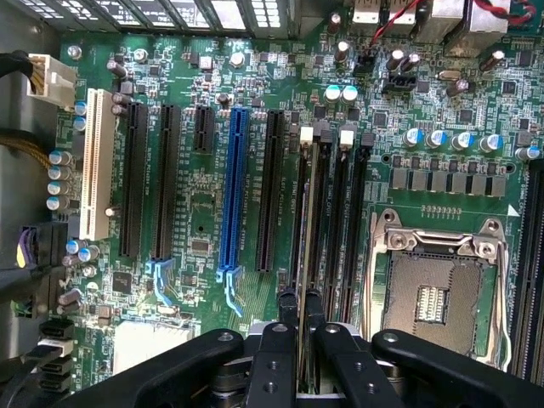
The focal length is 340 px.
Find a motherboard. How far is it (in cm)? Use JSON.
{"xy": [204, 212], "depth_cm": 19.8}
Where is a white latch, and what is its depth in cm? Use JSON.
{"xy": [306, 133], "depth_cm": 17.3}
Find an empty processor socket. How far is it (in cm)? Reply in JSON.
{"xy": [434, 288], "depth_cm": 18.5}
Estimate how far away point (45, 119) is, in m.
0.201
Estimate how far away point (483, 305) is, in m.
0.184
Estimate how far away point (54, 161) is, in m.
0.195
